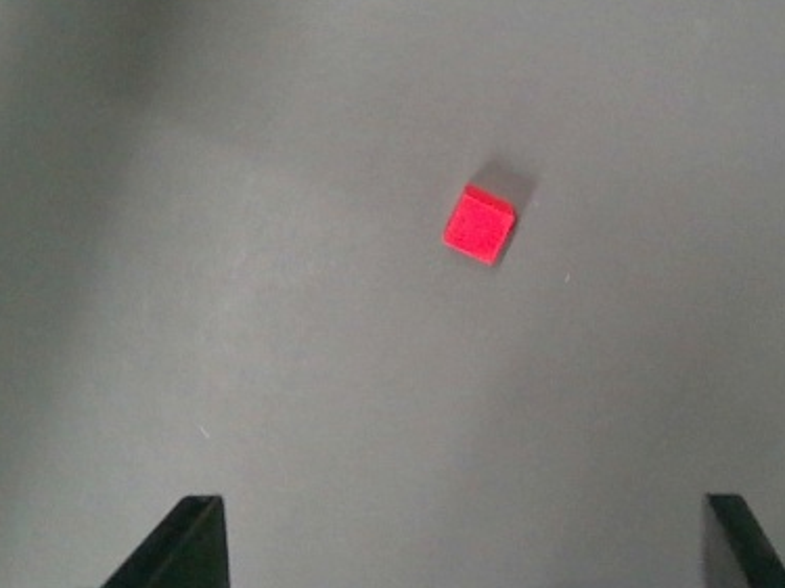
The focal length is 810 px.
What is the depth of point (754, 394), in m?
0.595
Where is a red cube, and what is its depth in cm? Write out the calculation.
Pixel: (480, 227)
Opposite edges: (467, 253), (493, 196)
Apparent size = sqrt((493 - 467)**2 + (253 - 196)**2) = 63 px
Real size ~ 4.3 cm
Distance = focal length * real size / apparent size = 810 * 4.3 / 63 = 55.3 cm
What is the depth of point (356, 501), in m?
0.616
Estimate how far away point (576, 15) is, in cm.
52.4
